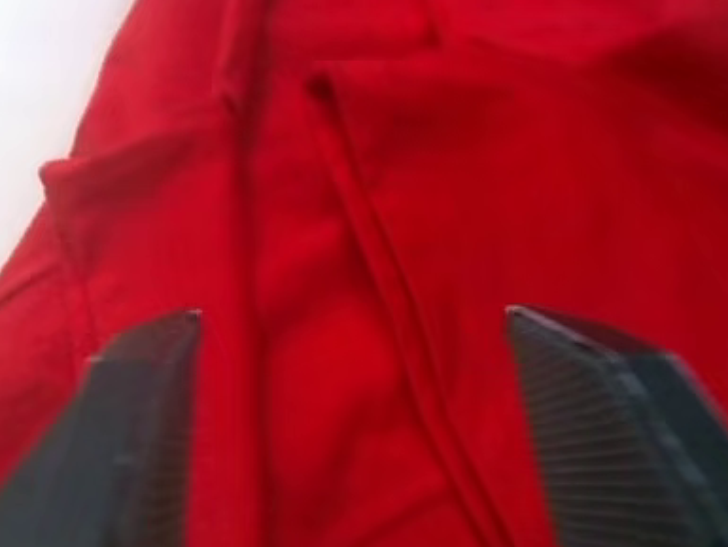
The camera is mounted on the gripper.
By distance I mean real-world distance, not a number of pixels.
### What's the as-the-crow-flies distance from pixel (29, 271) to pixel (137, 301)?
about 1 in

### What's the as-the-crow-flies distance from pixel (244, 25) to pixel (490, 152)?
about 3 in

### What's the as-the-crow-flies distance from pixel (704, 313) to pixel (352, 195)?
about 3 in

